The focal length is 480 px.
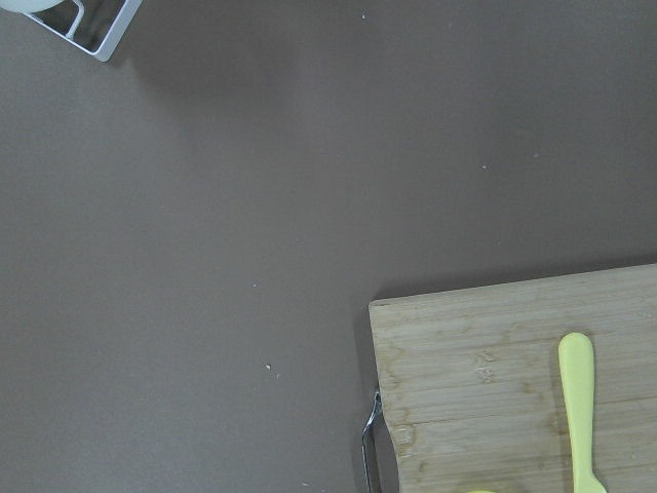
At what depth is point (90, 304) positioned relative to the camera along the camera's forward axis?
0.351 meters

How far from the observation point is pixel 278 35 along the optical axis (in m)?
0.335

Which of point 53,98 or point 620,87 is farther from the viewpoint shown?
point 53,98

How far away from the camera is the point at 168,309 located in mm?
348

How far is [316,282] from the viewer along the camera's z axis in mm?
340

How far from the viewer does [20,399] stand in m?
0.357

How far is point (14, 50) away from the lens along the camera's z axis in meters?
0.348

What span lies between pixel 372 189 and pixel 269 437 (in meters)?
0.193

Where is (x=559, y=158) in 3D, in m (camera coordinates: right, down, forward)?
(0.158, -0.062, 0.326)

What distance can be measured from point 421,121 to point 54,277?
28.9 centimetres

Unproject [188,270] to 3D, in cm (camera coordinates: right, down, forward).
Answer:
(-10.2, 1.5, 34.6)

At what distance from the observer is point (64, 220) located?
0.350 metres

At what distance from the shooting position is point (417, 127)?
0.332 m

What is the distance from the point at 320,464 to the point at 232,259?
16.1 cm

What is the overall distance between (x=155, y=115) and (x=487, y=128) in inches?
9.22

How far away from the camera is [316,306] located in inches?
13.40

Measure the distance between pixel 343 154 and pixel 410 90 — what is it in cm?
6.3

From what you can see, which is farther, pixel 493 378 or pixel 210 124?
pixel 210 124

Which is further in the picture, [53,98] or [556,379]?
[53,98]

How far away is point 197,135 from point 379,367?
0.678ft

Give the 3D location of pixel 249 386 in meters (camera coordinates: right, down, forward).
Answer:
(-0.057, 0.099, 0.346)
